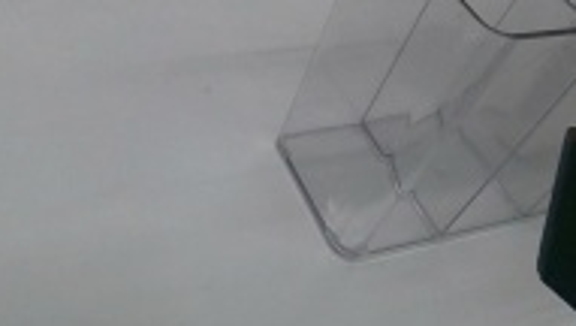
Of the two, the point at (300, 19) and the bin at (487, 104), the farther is the point at (300, 19).
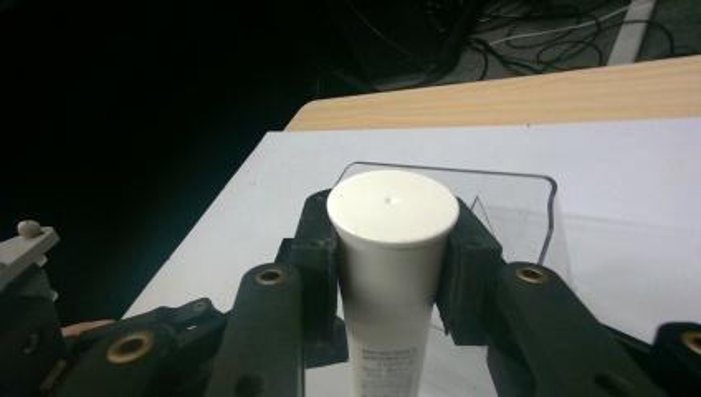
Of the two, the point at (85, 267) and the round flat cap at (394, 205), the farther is the point at (85, 267).
